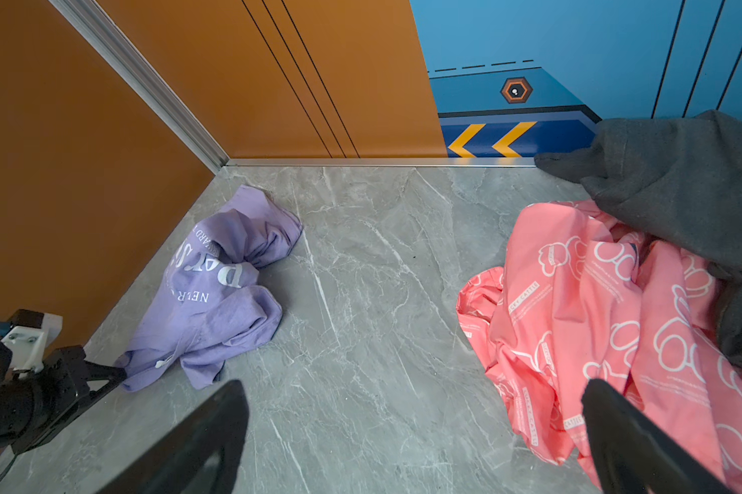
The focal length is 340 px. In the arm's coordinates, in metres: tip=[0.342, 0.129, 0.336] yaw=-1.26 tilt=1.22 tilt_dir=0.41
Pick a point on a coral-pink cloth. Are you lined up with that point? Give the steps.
Coral-pink cloth: at (568, 316)
Spot straight below the gripper: (505, 490)
Gap right in the picture ≈ 0.077 m
Gap up in the picture ≈ 0.089 m
Picture right, in the arm's axes = (cos(yaw), sin(yaw)) = (cos(-1.26), sin(-1.26)) = (0.306, -0.952)
Picture up, in the arm's axes = (-sin(yaw), cos(yaw)) = (0.952, 0.306)
Move = gap right × picture right + gap up × picture up = 0.077 × (0.306, -0.952) + 0.089 × (0.952, 0.306) = (0.108, -0.046) m
Goal = tip + move = (0.342, 0.129) + (0.108, -0.046) = (0.450, 0.083) m
Distance to move = √(0.108² + (-0.046)²) = 0.117 m
Lined up (within 0.02 m)? 0.117 ≥ 0.02, so no
